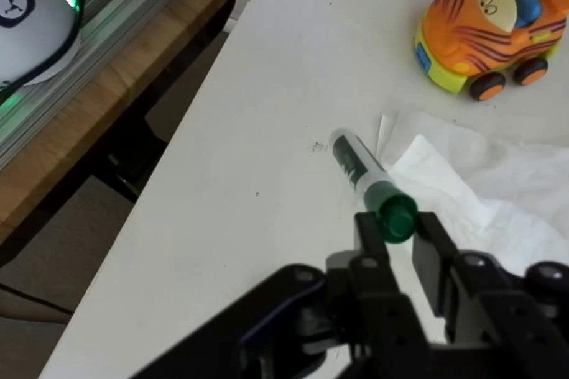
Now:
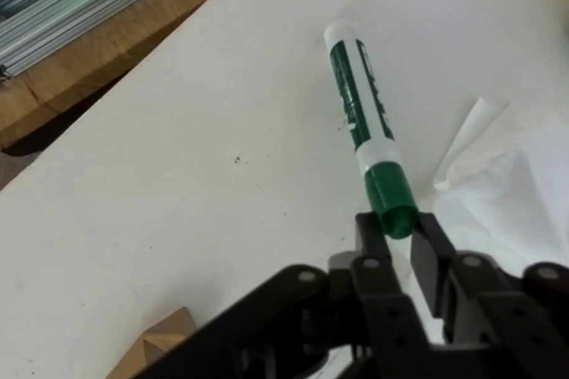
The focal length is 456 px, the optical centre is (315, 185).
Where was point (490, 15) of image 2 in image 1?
[370, 67]
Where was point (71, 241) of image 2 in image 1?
[169, 281]
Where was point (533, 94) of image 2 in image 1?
[408, 104]
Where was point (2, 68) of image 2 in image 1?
out of view
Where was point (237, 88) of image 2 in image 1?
[239, 150]
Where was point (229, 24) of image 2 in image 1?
[216, 112]
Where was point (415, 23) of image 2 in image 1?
[331, 82]
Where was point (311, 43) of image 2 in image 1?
[274, 110]
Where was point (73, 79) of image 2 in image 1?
[23, 193]
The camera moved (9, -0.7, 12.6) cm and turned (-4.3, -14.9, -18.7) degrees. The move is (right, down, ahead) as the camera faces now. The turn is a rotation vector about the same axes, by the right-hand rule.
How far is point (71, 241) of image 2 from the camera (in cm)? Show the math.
Same point in image 1: (169, 281)
Lens distortion: small
Corrected for the turn = (169, 281) rotated by (4.3, 14.9, 18.7) degrees = (275, 212)
Disparity in x = 275 − 71 = 204 px
Pixels from centre = 275 − 315 = -40 px
Depth = (focal length × move right − pixels from centre × move ahead) / disparity = (456 × 9 − (-40) × 12.6) / 204 = (4104 − (-504)) / 204 = 4608 / 204 = 22.6 cm
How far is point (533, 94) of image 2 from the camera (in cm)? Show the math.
Same point in image 1: (408, 104)
Lens distortion: small
Corrected for the turn = (408, 104) rotated by (4.3, 14.9, 18.7) degrees = (573, 118)
Disparity in x = 573 − 533 = 40 px
Pixels from centre = 573 − 315 = 258 px
Depth = (focal length × move right − pixels from centre × move ahead) / disparity = (456 × 9 − 258 × 12.6) / 40 = (4104 − 3250.8) / 40 = 853.2 / 40 = 21.3 cm
